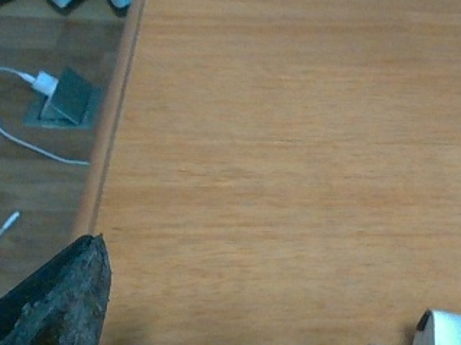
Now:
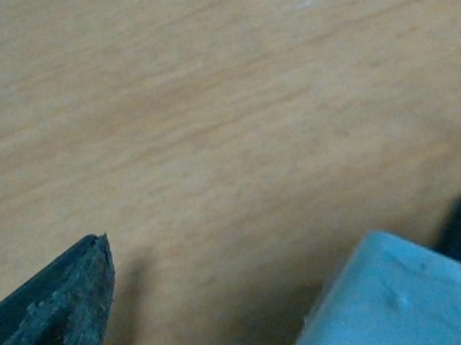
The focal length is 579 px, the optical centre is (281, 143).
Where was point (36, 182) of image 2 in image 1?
[272, 222]
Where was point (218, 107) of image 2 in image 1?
[414, 221]
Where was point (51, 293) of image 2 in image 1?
on the gripper
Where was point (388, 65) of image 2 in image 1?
out of view
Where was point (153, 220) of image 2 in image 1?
[361, 283]
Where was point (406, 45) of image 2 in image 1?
out of view
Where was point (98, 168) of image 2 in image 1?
[321, 230]
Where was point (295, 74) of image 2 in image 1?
out of view
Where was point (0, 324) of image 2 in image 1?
on the gripper
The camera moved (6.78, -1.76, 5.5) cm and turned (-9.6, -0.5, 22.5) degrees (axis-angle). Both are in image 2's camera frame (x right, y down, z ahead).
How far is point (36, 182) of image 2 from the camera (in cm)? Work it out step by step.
In image 1: (272, 222)
Lens distortion: small
With the camera's turn undone = (272, 222) rotated by (9.6, 0.5, -22.5) degrees = (289, 123)
Shift in x = 289 - 36 = 253 px
Pixels from centre = 289 - 281 = 8 px
Depth = (focal length * move right - pixels from centre * move ahead) / shift = (579 * 6.78 - 8 * 5.5) / 253 = (3925.62 - 44) / 253 = 3881.62 / 253 = 15.3 cm
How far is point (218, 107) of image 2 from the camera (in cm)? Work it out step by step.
In image 1: (414, 221)
Lens distortion: small
With the camera's turn undone = (414, 221) rotated by (9.6, 0.5, -22.5) degrees = (420, 68)
Shift in x = 420 - 218 = 202 px
Pixels from centre = 420 - 281 = 139 px
Depth = (focal length * move right - pixels from centre * move ahead) / shift = (579 * 6.78 - 139 * 5.5) / 202 = (3925.62 - 764.5) / 202 = 3161.12 / 202 = 15.6 cm
